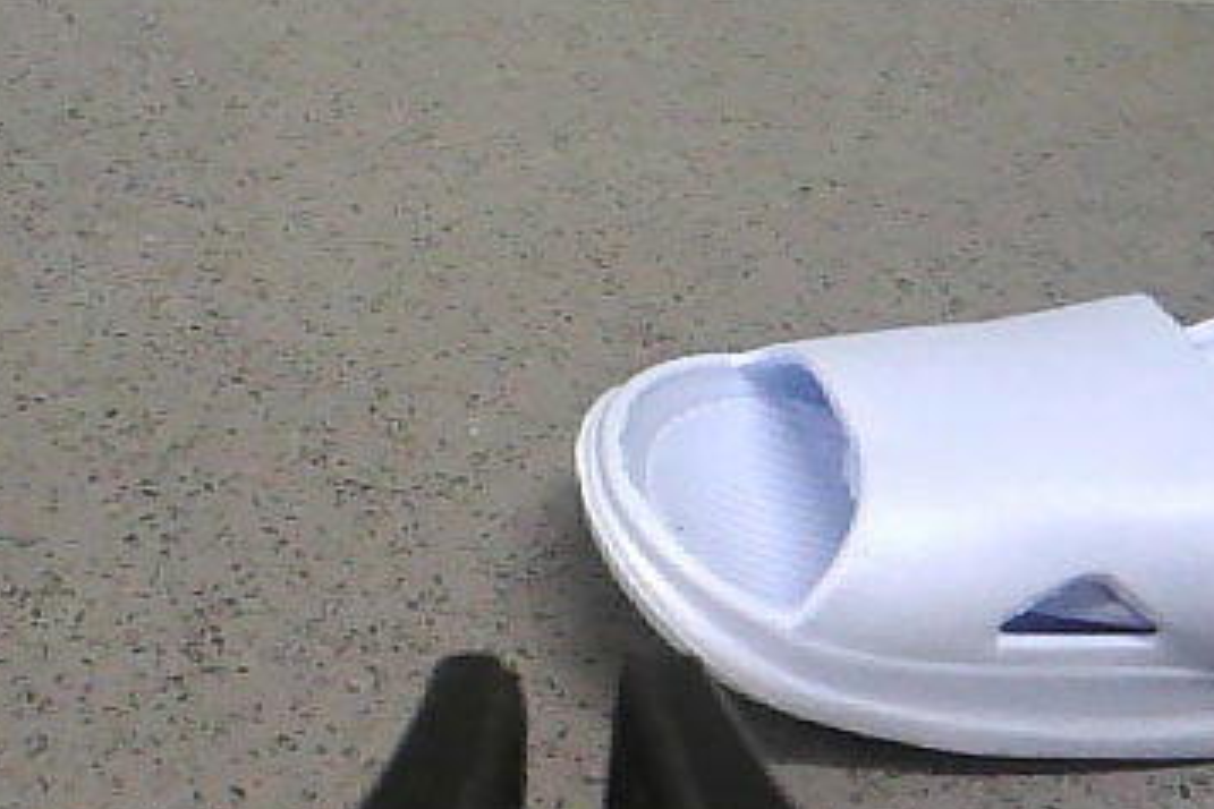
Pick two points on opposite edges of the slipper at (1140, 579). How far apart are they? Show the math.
Real size: about 9.3 cm
Endpoints: (1114, 300), (1157, 757)
Size in the image = sqrt((1157 - 1114)^2 + (757 - 300)^2) = 459 px
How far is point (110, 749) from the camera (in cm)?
29.3
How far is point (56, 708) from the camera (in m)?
0.299
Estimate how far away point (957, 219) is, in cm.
48.8
